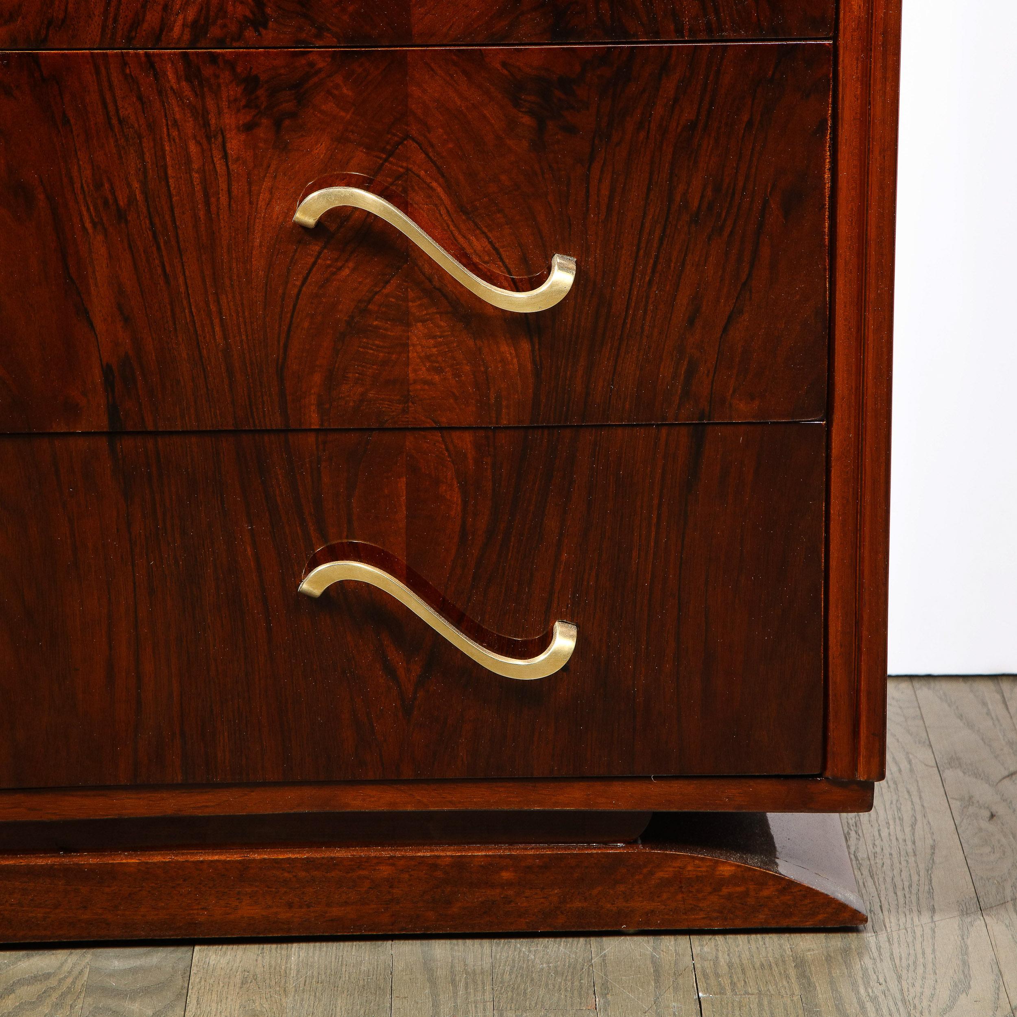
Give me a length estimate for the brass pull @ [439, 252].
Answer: roughly 0.140 m
